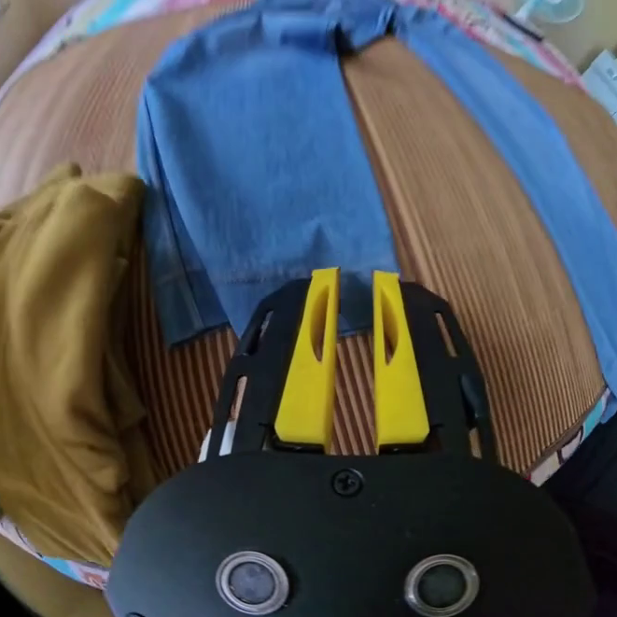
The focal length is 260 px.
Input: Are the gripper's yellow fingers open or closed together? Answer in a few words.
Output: Open, with a gap between them
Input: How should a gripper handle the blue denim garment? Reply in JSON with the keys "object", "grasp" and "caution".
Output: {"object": "blue denim garment", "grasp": "pinch a hem or edge of the fabric between the fingertips", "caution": "lift slowly and avoid catching the mat underneath"}
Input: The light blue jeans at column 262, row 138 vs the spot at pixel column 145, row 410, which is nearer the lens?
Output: Pretty sure it's the spot at pixel column 145, row 410.
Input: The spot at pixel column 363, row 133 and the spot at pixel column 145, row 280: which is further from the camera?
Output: I think the spot at pixel column 363, row 133.
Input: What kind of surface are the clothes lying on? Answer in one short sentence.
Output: They are lying on a brown, striped mat with a colourful patterned cloth showing around its edges.
